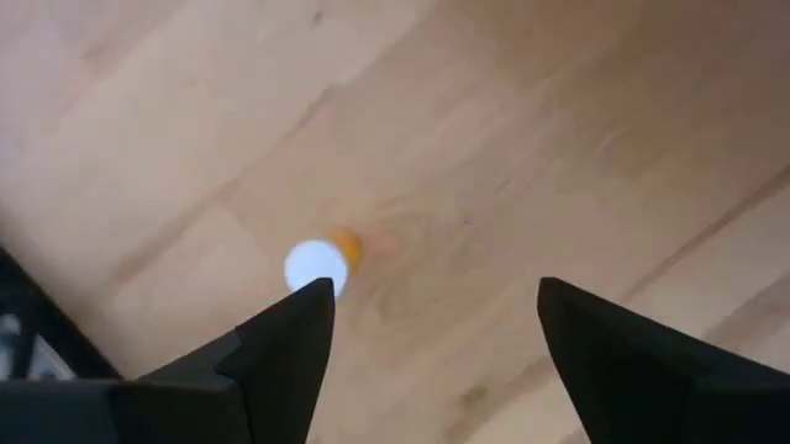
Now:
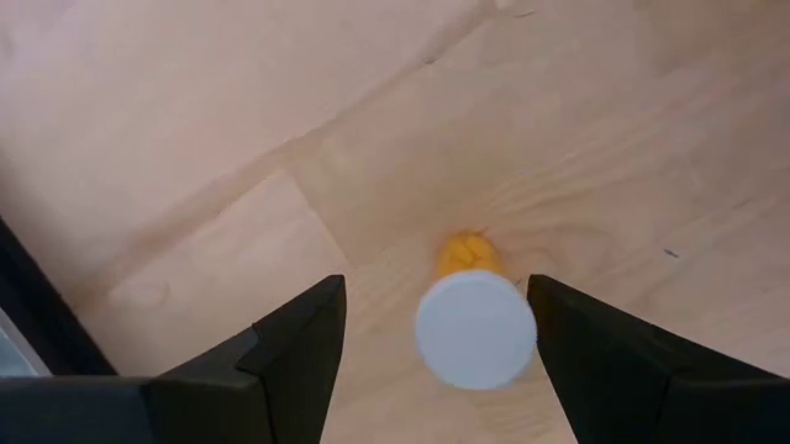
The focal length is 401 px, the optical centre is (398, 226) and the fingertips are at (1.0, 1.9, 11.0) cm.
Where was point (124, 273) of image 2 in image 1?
[112, 292]
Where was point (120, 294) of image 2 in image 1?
[111, 307]
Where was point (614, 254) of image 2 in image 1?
[434, 227]
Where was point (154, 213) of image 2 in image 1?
[132, 246]
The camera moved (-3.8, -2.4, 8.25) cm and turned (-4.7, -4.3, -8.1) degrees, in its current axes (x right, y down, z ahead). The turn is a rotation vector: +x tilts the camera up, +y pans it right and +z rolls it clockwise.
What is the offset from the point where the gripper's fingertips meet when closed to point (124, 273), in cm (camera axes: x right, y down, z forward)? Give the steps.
Same point in image 1: (112, 292)
Lens distortion: small
Without the rotation = (112, 292) rotated by (4.7, 4.3, 8.1) degrees = (153, 220)
Disparity in y = 220 - 273 = -53 px
Pixels from centre = 220 - 226 = -6 px
Depth = (focal length * move down - pixels from centre * move ahead) / disparity = (401 * (-2.4) - (-6) * 8.25) / (-53) = (-962.4 - (-49.5)) / (-53) = -912.9 / (-53) = 17.2 cm
Right of the camera = (x - centre x) * depth / focal length = (124 - 398) * 17.2 / 401 = -11.8 cm
Down from the camera = (y - centre y) * depth / focal length = (273 - 226) * 17.2 / 401 = 2.0 cm
Offset = (right, down, depth) - fingertips = (-11.8, 2.0, 17.2) - (1.0, 1.9, 11.0) = (-12.8, 0.1, 6.2) cm
If I closed now, would that point be between the fingertips? no
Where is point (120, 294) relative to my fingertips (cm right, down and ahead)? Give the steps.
Same point in image 1: (111, 307)
Lens distortion: small
Without the rotation = (111, 307) rotated by (4.7, 4.3, 8.1) degrees = (151, 234)
Disparity in y = 234 - 294 = -60 px
Pixels from centre = 234 - 226 = 8 px
Depth = (focal length * move down - pixels from centre * move ahead) / disparity = (401 * (-2.4) - 8 * 8.25) / (-60) = (-962.4 - 66) / (-60) = -1028.4 / (-60) = 17.1 cm
Right of the camera: about -12.0 cm
Down from the camera: about 3.0 cm
Offset = (right, down, depth) - fingertips = (-12.0, 3.0, 17.1) - (1.0, 1.9, 11.0) = (-13.0, 1.1, 6.1) cm
If I closed now, would that point be between the fingertips? no
